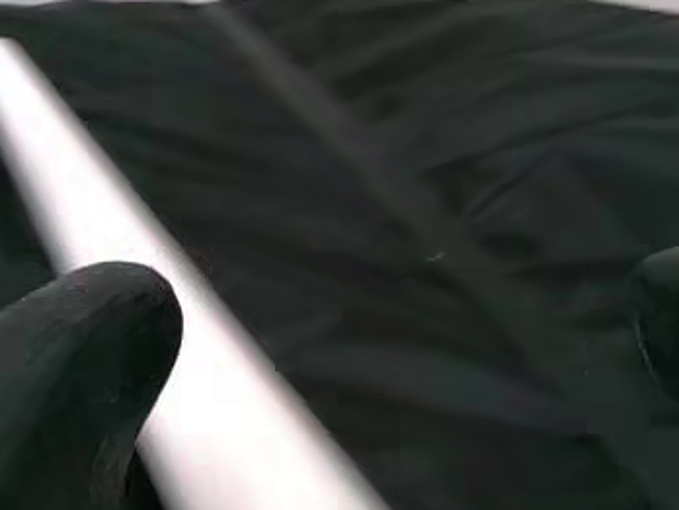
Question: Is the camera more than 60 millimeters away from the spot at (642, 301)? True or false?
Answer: True

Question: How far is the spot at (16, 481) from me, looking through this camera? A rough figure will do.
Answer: Around 64 millimeters

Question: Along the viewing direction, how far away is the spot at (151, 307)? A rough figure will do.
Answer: Around 90 millimeters

